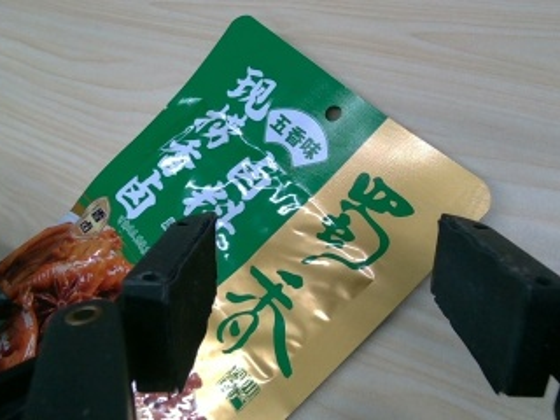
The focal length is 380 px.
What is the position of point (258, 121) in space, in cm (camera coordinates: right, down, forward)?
(-1.1, -4.5, 19.3)

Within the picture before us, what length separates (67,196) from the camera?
0.220 meters

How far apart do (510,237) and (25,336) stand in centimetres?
22.2

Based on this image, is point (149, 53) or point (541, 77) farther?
point (149, 53)

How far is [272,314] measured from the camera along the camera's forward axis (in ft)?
0.524

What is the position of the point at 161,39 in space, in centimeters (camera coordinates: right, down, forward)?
(-7.6, -10.9, 24.4)

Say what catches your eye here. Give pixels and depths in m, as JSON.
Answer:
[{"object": "shiny sauce packet", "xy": [268, 228], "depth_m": 0.172}]

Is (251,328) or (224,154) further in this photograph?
(224,154)

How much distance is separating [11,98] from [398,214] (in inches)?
10.67

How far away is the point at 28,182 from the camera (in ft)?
0.764

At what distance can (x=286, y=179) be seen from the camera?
0.178m

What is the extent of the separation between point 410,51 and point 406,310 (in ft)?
0.422

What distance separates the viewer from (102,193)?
0.204m

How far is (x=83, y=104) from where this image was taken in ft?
0.801

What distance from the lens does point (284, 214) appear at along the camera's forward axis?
0.173 metres

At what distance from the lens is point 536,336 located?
68 mm

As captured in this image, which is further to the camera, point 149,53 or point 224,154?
point 149,53

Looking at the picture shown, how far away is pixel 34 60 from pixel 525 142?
31.4 centimetres
